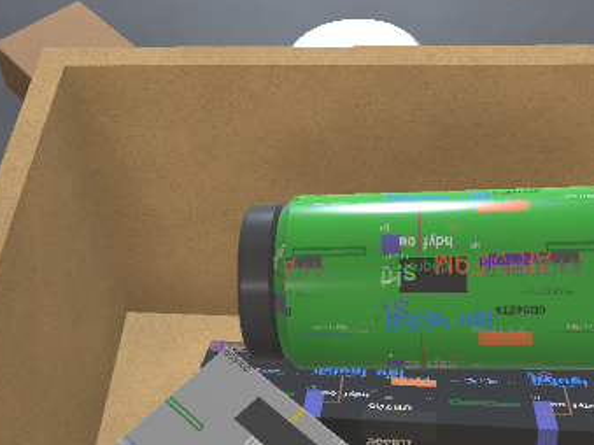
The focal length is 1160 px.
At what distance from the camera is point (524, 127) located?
497mm

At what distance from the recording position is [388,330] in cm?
45.0

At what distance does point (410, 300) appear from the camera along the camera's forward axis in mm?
445

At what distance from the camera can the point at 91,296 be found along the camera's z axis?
542 millimetres

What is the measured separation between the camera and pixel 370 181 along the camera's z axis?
20.76 inches

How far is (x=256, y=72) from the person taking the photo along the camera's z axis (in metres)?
0.487

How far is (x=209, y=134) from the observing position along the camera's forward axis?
0.514 meters
